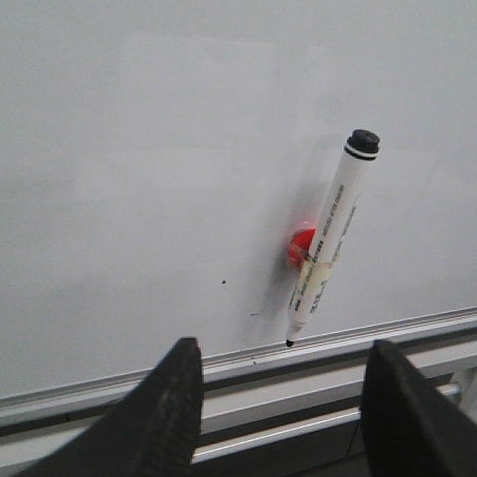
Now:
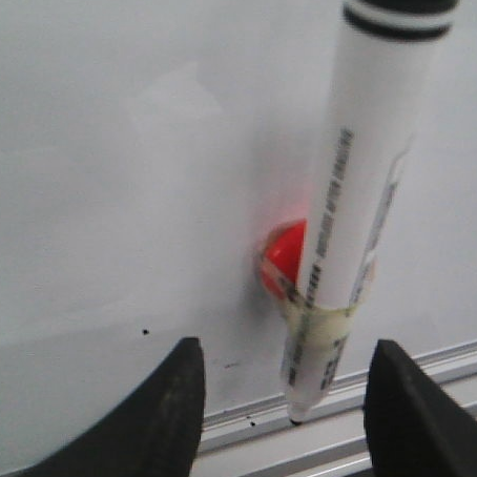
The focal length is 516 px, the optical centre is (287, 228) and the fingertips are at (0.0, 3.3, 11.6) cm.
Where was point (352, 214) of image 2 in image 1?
[339, 217]
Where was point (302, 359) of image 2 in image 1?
[304, 292]
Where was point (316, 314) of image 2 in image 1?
[316, 265]
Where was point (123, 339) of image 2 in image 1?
[211, 286]
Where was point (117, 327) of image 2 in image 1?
[213, 276]
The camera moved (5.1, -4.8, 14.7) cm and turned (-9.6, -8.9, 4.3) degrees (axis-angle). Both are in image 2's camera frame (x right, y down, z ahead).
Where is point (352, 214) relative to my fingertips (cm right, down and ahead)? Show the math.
Match in image 1: (339, 217)
Lens distortion: small
Corrected for the turn = (339, 217) rotated by (9.6, 8.9, -4.3) degrees = (419, 120)
Parallax in y = 120 − 214 = -94 px
Pixels from centre = 120 − 228 = -108 px
Depth = (focal length × move down − pixels from centre × move ahead) / parallax = (516 × (-4.8) − (-108) × 14.7) / (-94) = (-2476.8 − (-1587.6)) / (-94) = -889.2 / (-94) = 9.5 cm
Right of the camera = (x − centre x) × depth / focal length = (352 − 287) × 9.5 / 516 = 1.2 cm
Down from the camera = (y − centre y) × depth / focal length = (214 − 228) × 9.5 / 516 = -0.3 cm
From the fingertips = (right, down, depth) − fingertips = (1.2, -0.3, 9.5) − (0.0, 3.3, 11.6) = (1.2, -3.6, -2.1) cm
Is that point where the fingertips would close? no
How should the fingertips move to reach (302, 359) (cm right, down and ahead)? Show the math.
Match in image 1: (304, 292)
Lens distortion: small
Corrected for the turn = (304, 292) rotated by (9.6, 8.9, -4.3) degrees = (387, 201)
Parallax in y = 201 − 359 = -158 px
Pixels from centre = 201 − 228 = -27 px
Depth = (focal length × move down − pixels from centre × move ahead) / parallax = (516 × (-4.8) − (-27) × 14.7) / (-158) = (-2476.8 − (-396.9)) / (-158) = -2079.9 / (-158) = 13.2 cm
Right of the camera = (x − centre x) × depth / focal length = (302 − 287) × 13.2 / 516 = 0.4 cm
Down from the camera = (y − centre y) × depth / focal length = (359 − 228) × 13.2 / 516 = 3.4 cm
From the fingertips = (right, down, depth) − fingertips = (0.4, 3.4, 13.2) − (0.0, 3.3, 11.6) = (0.4, 0.1, 1.6) cm
Is that point where the fingertips would close? maybe
